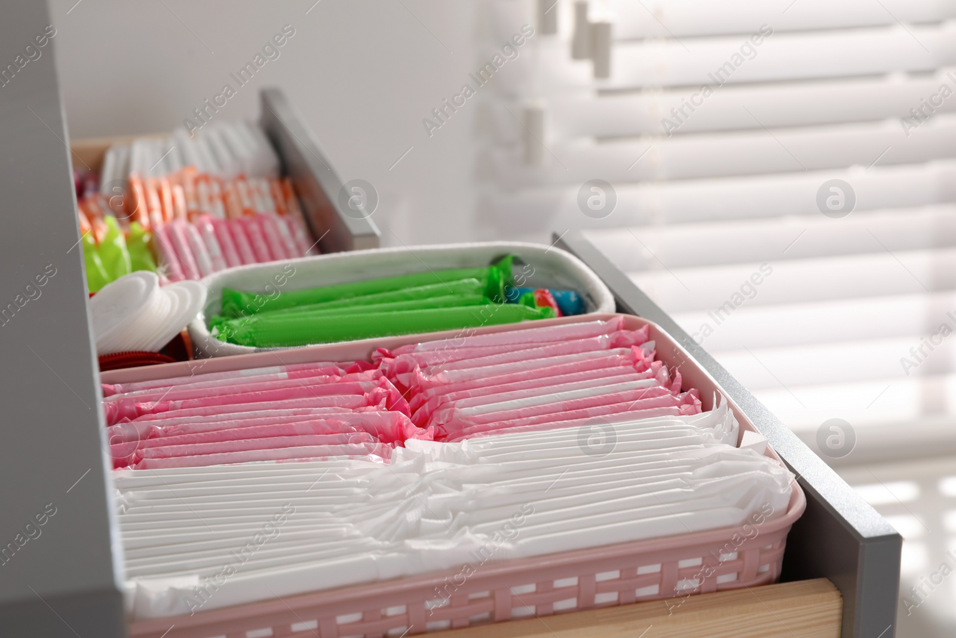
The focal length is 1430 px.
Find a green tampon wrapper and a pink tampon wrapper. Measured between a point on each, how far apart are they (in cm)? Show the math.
Green tampon wrapper: at (370, 323), depth: about 49.4 cm
Pink tampon wrapper: at (247, 399), depth: about 44.2 cm
Gap in the image plane: about 4.1 cm
Depth gap = 49.4 - 44.2 = 5.2 cm
Total distance = sqrt(gap in the image plane^2 + depth gap^2) = sqrt(4.1^2 + 5.2^2) = 6.6 cm
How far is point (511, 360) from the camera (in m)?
0.46
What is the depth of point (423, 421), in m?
0.44
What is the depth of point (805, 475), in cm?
40.7
